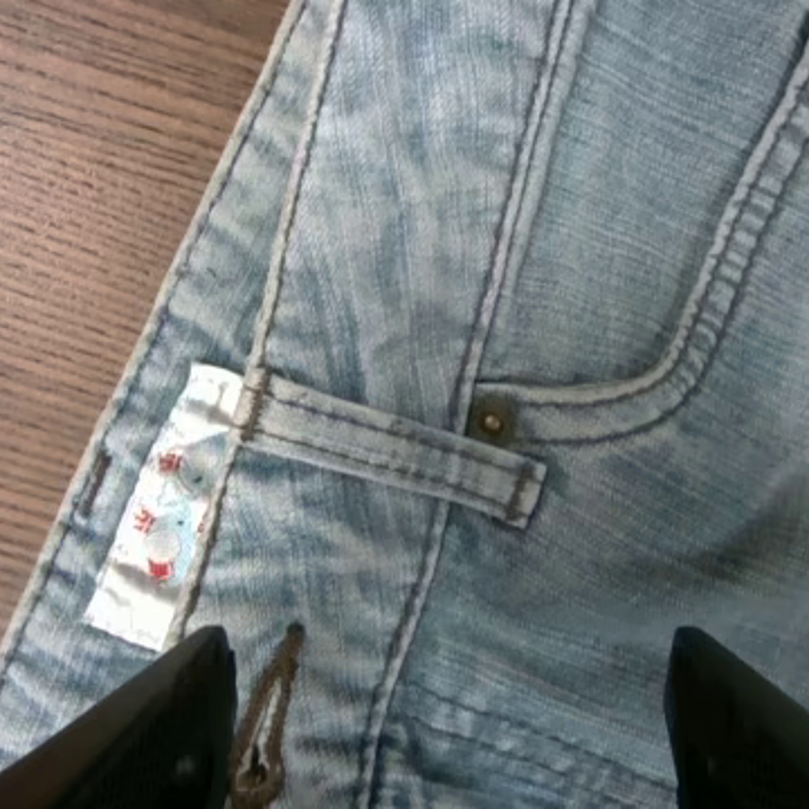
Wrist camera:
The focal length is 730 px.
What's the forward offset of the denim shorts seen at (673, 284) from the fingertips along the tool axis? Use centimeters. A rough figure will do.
8 cm

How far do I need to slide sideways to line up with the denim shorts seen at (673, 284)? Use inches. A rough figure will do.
Right: 2 in

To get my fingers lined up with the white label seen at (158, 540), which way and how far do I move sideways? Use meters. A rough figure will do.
Left: 0.06 m

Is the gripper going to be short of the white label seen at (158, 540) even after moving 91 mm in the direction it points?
Nope

